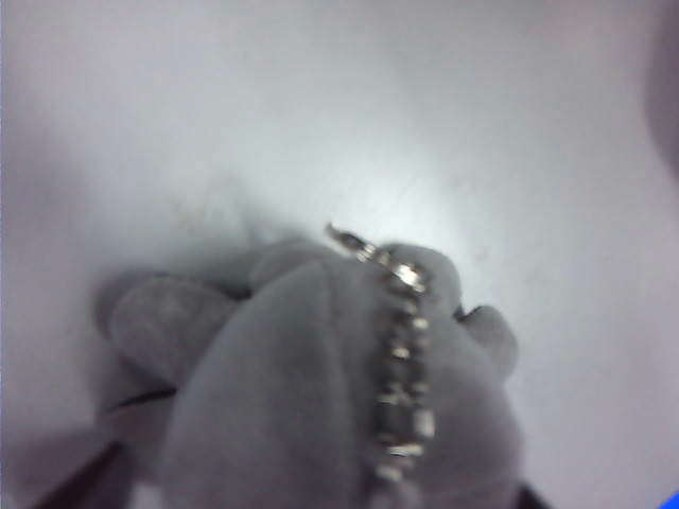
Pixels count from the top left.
checking depth order, point x=106, y=255 or point x=527, y=442 nearer the camera? point x=106, y=255
From where this photo was taken, how far away is point x=415, y=225? Measure in inches. approximately 4.9 inches
Estimate how far from the lens point x=507, y=134 is. Measure in inches. approximately 5.1 inches
